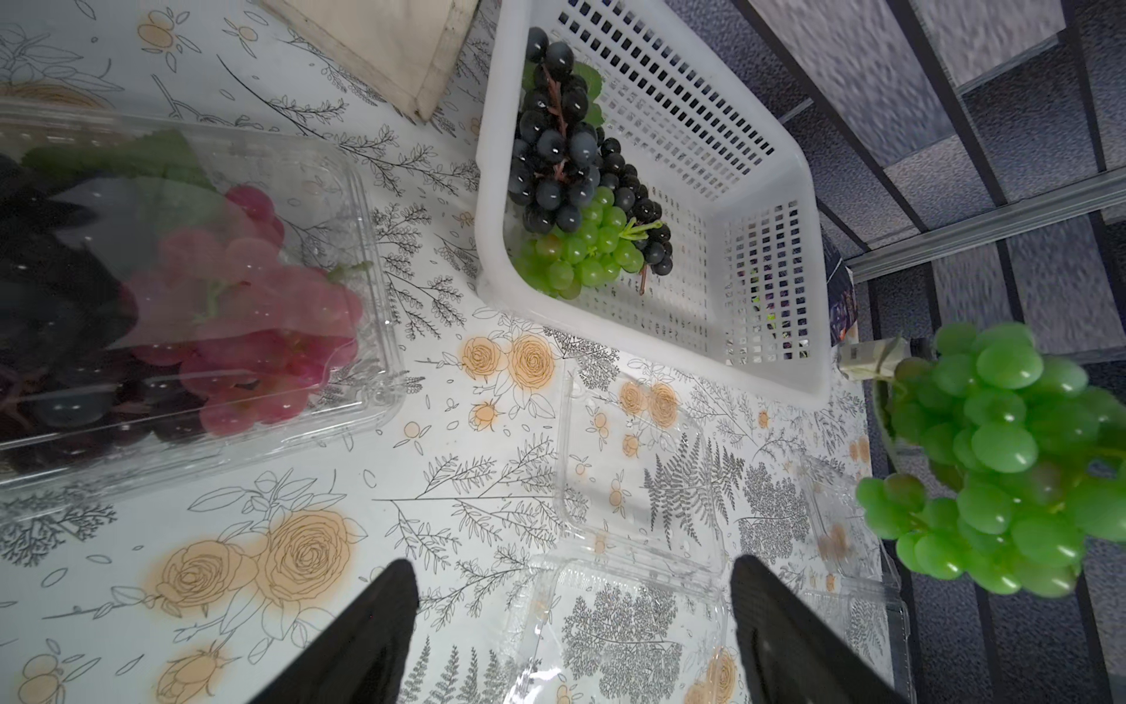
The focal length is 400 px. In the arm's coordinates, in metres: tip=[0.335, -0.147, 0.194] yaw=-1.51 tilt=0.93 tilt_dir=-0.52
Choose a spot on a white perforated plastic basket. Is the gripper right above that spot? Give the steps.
White perforated plastic basket: pixel (733, 318)
Going straight down, the gripper lands at: (392, 511)
Gap right in the picture ≈ 0.320 m
Gap up in the picture ≈ 0.165 m
Picture right, in the arm's axes = (cos(yaw), sin(yaw)) = (cos(-1.51), sin(-1.51)) = (0.061, -0.998)
Picture up, in the arm's axes = (-sin(yaw), cos(yaw)) = (0.998, 0.061)
Move = gap right × picture right + gap up × picture up = 0.320 × (0.061, -0.998) + 0.165 × (0.998, 0.061) = (0.184, -0.309) m
New position = tip + move = (0.335, -0.147) + (0.184, -0.309) = (0.519, -0.456) m
Distance to move = √(0.184² + (-0.309)²) = 0.360 m
Lined up (within 0.02 m)? 0.360 ≥ 0.02, so no
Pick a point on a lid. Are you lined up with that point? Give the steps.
Lid: pixel (635, 497)
Going straight down, the gripper lands at: (392, 511)
Gap right in the picture ≈ 0.196 m
Gap up in the picture ≈ -0.002 m
Picture right, in the arm's axes = (cos(yaw), sin(yaw)) = (cos(-1.51), sin(-1.51)) = (0.061, -0.998)
Picture up, in the arm's axes = (-sin(yaw), cos(yaw)) = (0.998, 0.061)
Move = gap right × picture right + gap up × picture up = 0.196 × (0.061, -0.998) + (-0.002) × (0.998, 0.061) = (0.010, -0.196) m
New position = tip + move = (0.335, -0.147) + (0.010, -0.196) = (0.345, -0.343) m
Distance to move = √(0.010² + (-0.196)²) = 0.196 m
Lined up (within 0.02 m)? 0.196 ≥ 0.02, so no
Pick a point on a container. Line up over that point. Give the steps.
Container: pixel (197, 343)
Going straight down, the gripper lands at: (392, 511)
Gap right in the picture ≈ -0.089 m
Gap up in the picture ≈ 0.064 m
Picture right, in the arm's axes = (cos(yaw), sin(yaw)) = (cos(-1.51), sin(-1.51)) = (0.061, -0.998)
Picture up, in the arm's axes = (-sin(yaw), cos(yaw)) = (0.998, 0.061)
Move = gap right × picture right + gap up × picture up = -0.089 × (0.061, -0.998) + 0.064 × (0.998, 0.061) = (0.058, 0.093) m
New position = tip + move = (0.335, -0.147) + (0.058, 0.093) = (0.393, -0.054) m
Distance to move = √(0.058² + 0.093²) = 0.110 m
Lined up before the move (within 0.02 m)? 0.110 ≥ 0.02, so no
